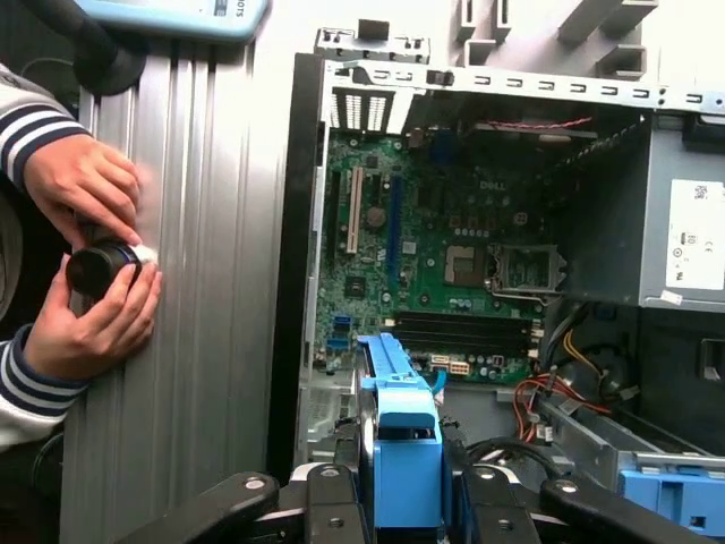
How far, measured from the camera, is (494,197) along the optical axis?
462mm

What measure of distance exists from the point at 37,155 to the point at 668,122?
1.777 feet

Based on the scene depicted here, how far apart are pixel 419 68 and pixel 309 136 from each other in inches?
3.47

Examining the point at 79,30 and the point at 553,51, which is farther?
the point at 553,51

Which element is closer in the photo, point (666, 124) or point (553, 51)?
point (666, 124)

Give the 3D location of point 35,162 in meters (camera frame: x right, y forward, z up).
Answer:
(-0.311, 0.422, 0.110)

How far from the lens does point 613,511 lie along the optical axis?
0.095m

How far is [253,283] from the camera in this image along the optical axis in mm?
476

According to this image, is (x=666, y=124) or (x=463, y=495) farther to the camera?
(x=666, y=124)

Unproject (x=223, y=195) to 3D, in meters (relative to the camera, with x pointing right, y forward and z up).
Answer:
(-0.147, 0.475, 0.087)

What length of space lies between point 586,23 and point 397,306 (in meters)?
0.343

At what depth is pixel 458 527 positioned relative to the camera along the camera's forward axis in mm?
115

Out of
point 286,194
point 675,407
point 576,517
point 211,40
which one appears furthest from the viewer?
point 211,40

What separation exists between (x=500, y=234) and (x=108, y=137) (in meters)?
0.425

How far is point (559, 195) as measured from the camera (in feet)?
1.511

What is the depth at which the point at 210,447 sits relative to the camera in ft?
1.567

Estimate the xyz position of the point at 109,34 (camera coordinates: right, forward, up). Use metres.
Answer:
(-0.260, 0.455, 0.250)

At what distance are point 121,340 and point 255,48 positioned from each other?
1.091 ft

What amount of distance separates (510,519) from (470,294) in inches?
15.04

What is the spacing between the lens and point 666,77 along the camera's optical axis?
478 mm

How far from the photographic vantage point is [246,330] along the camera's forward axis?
18.75 inches

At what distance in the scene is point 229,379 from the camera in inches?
18.78

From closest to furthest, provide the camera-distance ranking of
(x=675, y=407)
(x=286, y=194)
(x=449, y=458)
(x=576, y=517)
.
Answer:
(x=576, y=517) < (x=449, y=458) < (x=286, y=194) < (x=675, y=407)
